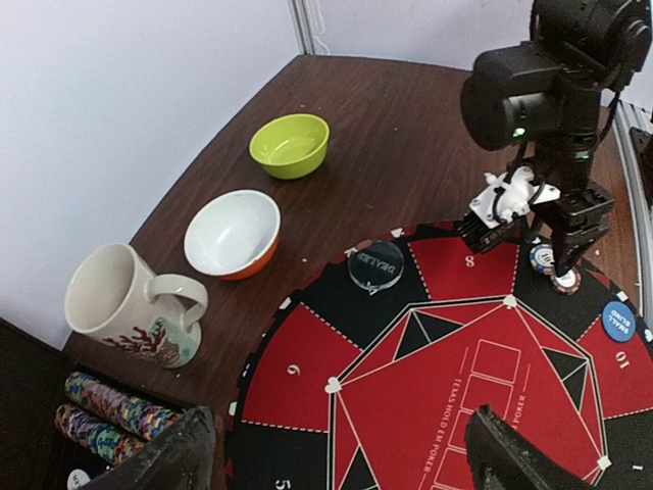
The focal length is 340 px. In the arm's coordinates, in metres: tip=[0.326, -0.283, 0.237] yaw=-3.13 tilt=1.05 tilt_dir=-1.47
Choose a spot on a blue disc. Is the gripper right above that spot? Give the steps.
Blue disc: at (617, 316)
Going straight down, the gripper lands at: (382, 452)
Offset right in the picture ≈ 0.277 m
Offset up in the picture ≈ 0.101 m
Picture right, in the arm's axes = (cos(yaw), sin(yaw)) = (cos(-3.13), sin(-3.13)) = (-1.000, -0.012)
Picture up, in the arm's axes = (-sin(yaw), cos(yaw)) = (0.012, -1.000)
Move = offset right * picture right + offset up * picture up = 0.277 * (-1.000, -0.012) + 0.101 * (0.012, -1.000) = (-0.276, -0.104) m
Target = tip + move = (0.326, -0.283) + (-0.276, -0.104) = (0.050, -0.387) m
Length of the move = sqrt((-0.276)^2 + (-0.104)^2) = 0.295 m
Lined up (within 0.02 m)? 0.295 >= 0.02, so no
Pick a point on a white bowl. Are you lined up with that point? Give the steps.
White bowl: at (232, 235)
Going straight down, the gripper lands at: (382, 452)
Offset right in the picture ≈ -0.168 m
Offset up in the picture ≈ 0.244 m
Picture right, in the arm's axes = (cos(yaw), sin(yaw)) = (cos(-3.13), sin(-3.13)) = (-1.000, -0.012)
Picture up, in the arm's axes = (-sin(yaw), cos(yaw)) = (0.012, -1.000)
Move = offset right * picture right + offset up * picture up = -0.168 * (-1.000, -0.012) + 0.244 * (0.012, -1.000) = (0.171, -0.242) m
Target = tip + move = (0.326, -0.283) + (0.171, -0.242) = (0.497, -0.525) m
Length of the move = sqrt(0.171^2 + (-0.242)^2) = 0.296 m
Lined up (within 0.02 m)? 0.296 >= 0.02, so no
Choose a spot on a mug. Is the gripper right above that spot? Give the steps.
Mug: at (155, 334)
Going straight down, the gripper lands at: (382, 452)
Offset right in the picture ≈ -0.197 m
Offset up in the picture ≈ 0.090 m
Picture right, in the arm's axes = (cos(yaw), sin(yaw)) = (cos(-3.13), sin(-3.13)) = (-1.000, -0.012)
Picture up, in the arm's axes = (-sin(yaw), cos(yaw)) = (0.012, -1.000)
Move = offset right * picture right + offset up * picture up = -0.197 * (-1.000, -0.012) + 0.090 * (0.012, -1.000) = (0.198, -0.088) m
Target = tip + move = (0.326, -0.283) + (0.198, -0.088) = (0.524, -0.371) m
Length of the move = sqrt(0.198^2 + (-0.088)^2) = 0.217 m
Lined up (within 0.02 m)? 0.217 >= 0.02, so no
